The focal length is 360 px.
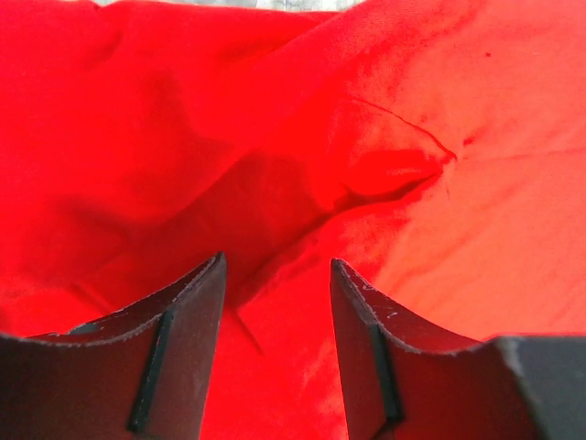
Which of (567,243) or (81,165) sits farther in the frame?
(567,243)

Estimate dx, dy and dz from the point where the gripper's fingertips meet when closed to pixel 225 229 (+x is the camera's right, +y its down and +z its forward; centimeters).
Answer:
(-2.2, -1.5, 0.2)

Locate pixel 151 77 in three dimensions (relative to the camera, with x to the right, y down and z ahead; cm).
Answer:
(-4.5, -4.6, 11.3)

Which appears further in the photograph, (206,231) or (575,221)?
(575,221)

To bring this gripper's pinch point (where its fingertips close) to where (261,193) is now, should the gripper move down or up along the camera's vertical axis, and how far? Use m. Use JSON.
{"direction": "up", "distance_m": 0.030}

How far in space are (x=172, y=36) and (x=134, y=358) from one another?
0.098 meters

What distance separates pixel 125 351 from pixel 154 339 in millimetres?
13

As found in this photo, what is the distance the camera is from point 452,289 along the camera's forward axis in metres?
0.243

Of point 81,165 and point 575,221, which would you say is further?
point 575,221

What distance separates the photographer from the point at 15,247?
0.116 metres

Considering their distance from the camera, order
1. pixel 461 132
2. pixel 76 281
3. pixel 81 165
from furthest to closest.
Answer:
pixel 461 132, pixel 76 281, pixel 81 165

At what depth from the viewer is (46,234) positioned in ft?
0.382

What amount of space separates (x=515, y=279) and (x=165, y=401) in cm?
27.9

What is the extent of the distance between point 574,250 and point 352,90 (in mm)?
271

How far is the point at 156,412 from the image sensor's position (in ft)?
0.249

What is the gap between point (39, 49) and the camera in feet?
0.350

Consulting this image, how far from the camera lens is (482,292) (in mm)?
259

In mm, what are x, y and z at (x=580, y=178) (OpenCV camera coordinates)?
(223, -34, 273)

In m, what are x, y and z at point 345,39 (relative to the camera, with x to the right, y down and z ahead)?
(0.020, -0.069, 0.135)

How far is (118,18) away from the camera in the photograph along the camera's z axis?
11.1cm

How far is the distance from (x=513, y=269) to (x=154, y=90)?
27.2 cm

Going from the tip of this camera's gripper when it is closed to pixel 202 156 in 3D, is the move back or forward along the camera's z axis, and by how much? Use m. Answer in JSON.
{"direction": "back", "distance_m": 0.023}

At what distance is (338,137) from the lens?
0.524 ft

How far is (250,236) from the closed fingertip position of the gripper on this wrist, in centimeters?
1.9

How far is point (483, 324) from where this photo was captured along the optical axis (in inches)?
10.77

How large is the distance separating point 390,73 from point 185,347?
0.468 ft

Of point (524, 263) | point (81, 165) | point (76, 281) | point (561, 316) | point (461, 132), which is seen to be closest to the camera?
point (81, 165)
